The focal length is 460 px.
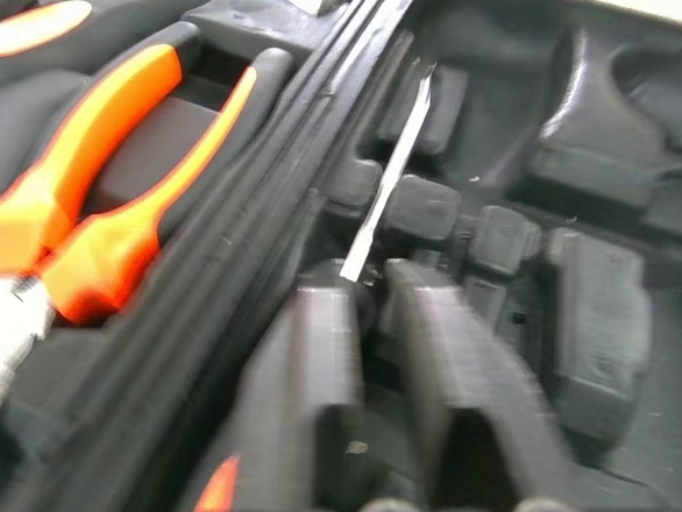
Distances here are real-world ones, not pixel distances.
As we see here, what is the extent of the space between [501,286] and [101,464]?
0.091 metres

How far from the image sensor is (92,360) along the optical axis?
0.086m

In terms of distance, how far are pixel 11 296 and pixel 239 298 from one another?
48 millimetres

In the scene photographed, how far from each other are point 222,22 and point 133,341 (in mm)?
118

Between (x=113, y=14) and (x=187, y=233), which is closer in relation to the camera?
(x=187, y=233)

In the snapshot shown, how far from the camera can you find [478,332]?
7.2 centimetres

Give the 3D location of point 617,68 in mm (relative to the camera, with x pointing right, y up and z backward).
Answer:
(98, 67, -163)

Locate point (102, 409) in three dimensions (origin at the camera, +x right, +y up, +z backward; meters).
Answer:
(-0.043, -0.028, -0.082)

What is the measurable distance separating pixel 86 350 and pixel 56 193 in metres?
0.041

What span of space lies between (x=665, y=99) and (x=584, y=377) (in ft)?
0.397

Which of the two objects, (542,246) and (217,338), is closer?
(217,338)

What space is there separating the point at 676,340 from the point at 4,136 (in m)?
0.183

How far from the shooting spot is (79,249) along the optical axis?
9.9 centimetres

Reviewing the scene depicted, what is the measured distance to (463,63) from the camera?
0.561ft

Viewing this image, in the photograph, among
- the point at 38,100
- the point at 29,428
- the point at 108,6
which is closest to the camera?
the point at 29,428

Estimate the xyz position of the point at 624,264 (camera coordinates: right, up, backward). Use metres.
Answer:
(0.070, -0.002, -0.114)

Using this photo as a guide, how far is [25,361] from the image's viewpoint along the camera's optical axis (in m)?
0.088

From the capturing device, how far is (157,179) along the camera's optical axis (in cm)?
11.8

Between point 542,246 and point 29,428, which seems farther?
point 542,246

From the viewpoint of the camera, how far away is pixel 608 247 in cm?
11.8

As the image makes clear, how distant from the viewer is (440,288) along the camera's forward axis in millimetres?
87

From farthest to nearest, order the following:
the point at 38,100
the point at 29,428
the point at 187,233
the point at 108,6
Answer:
the point at 108,6, the point at 38,100, the point at 187,233, the point at 29,428

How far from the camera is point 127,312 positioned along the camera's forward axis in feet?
0.300
